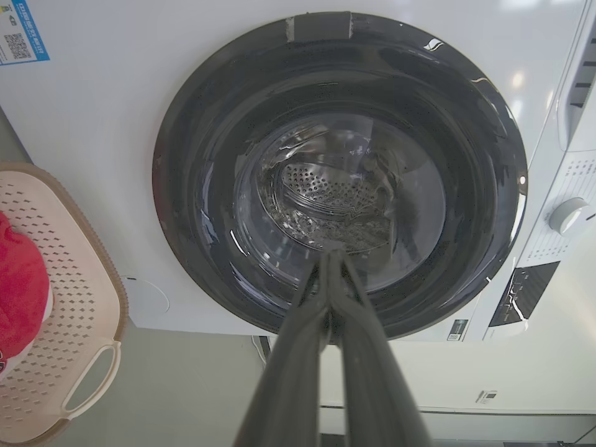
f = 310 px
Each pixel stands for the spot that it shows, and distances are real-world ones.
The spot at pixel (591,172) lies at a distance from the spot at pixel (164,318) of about 30.6 inches.
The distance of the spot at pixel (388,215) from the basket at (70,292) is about 19.3 inches.
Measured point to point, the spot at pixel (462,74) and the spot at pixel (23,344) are 24.5 inches apart.
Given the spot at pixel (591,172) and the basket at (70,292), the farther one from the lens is the basket at (70,292).
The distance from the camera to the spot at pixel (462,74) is 10.9 inches.
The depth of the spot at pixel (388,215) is 17.3 inches.
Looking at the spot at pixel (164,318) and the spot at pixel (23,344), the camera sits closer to the spot at pixel (23,344).
